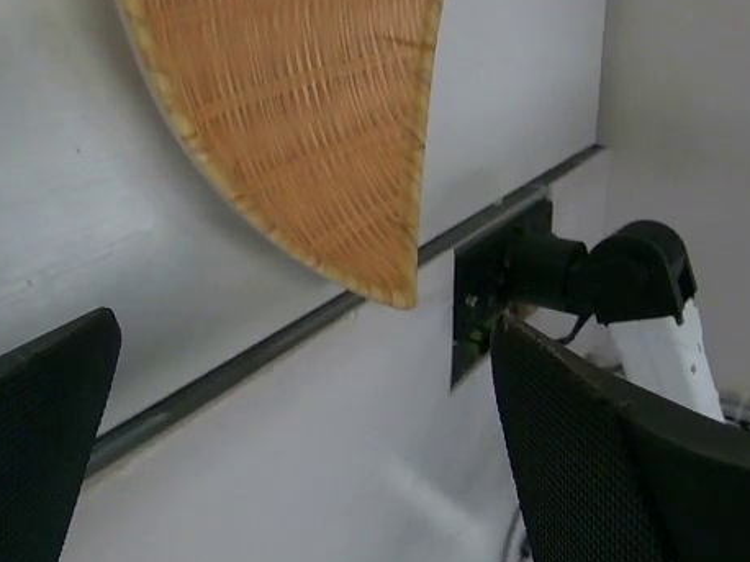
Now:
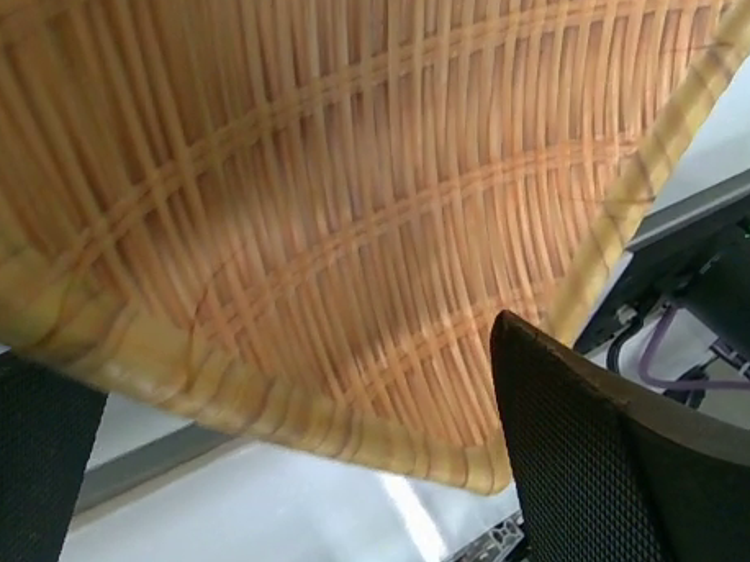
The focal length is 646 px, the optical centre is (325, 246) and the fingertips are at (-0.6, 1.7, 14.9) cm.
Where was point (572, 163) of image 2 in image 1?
[379, 137]
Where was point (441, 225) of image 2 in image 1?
[328, 171]
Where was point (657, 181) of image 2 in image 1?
[422, 138]
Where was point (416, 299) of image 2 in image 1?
[329, 207]
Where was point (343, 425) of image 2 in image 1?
[315, 257]
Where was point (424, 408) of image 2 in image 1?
[355, 263]
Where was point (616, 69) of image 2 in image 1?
[380, 91]
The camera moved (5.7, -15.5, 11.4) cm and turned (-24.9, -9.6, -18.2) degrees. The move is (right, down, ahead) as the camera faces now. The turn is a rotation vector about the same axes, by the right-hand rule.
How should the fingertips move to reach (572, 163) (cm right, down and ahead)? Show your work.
Match in image 1: (379, 137)
Lens distortion: small
Without the rotation = (379, 137) rotated by (24.9, 9.6, 18.2) degrees = (603, -154)
Parallax in y = -154 - 163 = -317 px
Pixels from centre = -154 - 246 = -400 px
Depth = (focal length * move down - pixels from centre * move ahead) / parallax = (646 * (-15.5) - (-400) * 11.4) / (-317) = (-10013 - (-4560)) / (-317) = -5453 / (-317) = 17.2 cm
Right of the camera = (x - centre x) * depth / focal length = (572 - 325) * 17.2 / 646 = 6.6 cm
Down from the camera = (y - centre y) * depth / focal length = (163 - 246) * 17.2 / 646 = -2.2 cm
From the fingertips = (right, down, depth) - fingertips = (6.6, -2.2, 17.2) - (-0.6, 1.7, 14.9) = (7.2, -3.9, 2.3) cm
Would closing now pinch that exact spot? no
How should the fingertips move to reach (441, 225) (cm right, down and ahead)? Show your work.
Match in image 1: (328, 171)
Lens distortion: small
Without the rotation = (328, 171) rotated by (24.9, 9.6, 18.2) degrees = (525, -125)
Parallax in y = -125 - 225 = -350 px
Pixels from centre = -125 - 246 = -371 px
Depth = (focal length * move down - pixels from centre * move ahead) / parallax = (646 * (-15.5) - (-371) * 11.4) / (-350) = (-10013 - (-4229.4)) / (-350) = -5783.6 / (-350) = 16.5 cm
Right of the camera = (x - centre x) * depth / focal length = (441 - 325) * 16.5 / 646 = 3.0 cm
Down from the camera = (y - centre y) * depth / focal length = (225 - 246) * 16.5 / 646 = -0.5 cm
From the fingertips = (right, down, depth) - fingertips = (3.0, -0.5, 16.5) - (-0.6, 1.7, 14.9) = (3.6, -2.2, 1.6) cm
Would closing now pinch that exact spot? no
